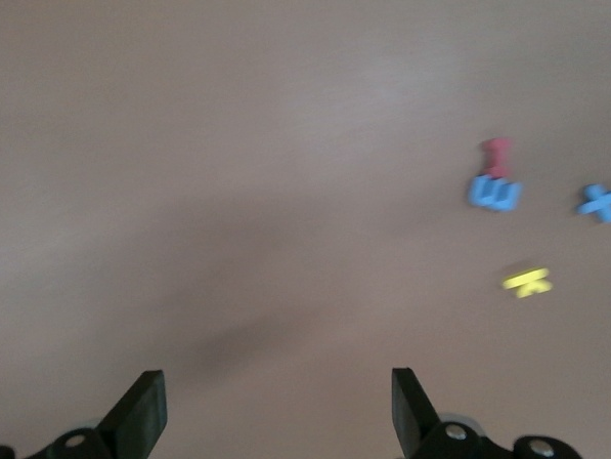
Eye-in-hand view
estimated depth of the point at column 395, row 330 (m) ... 0.36
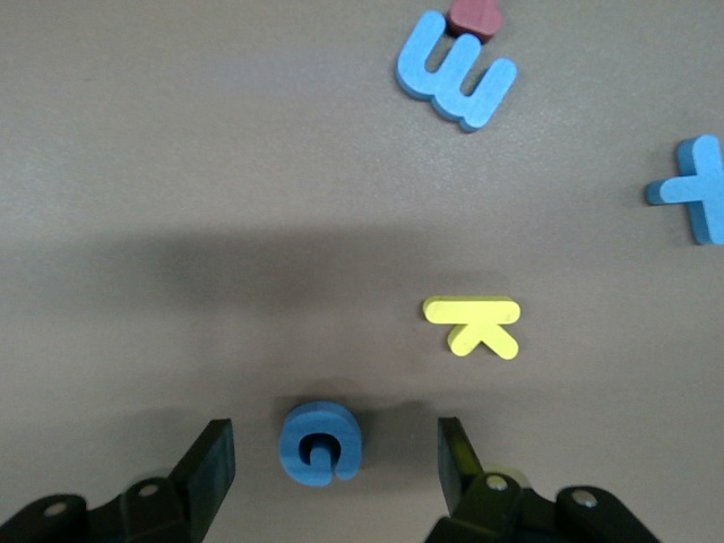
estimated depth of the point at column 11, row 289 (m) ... 0.16
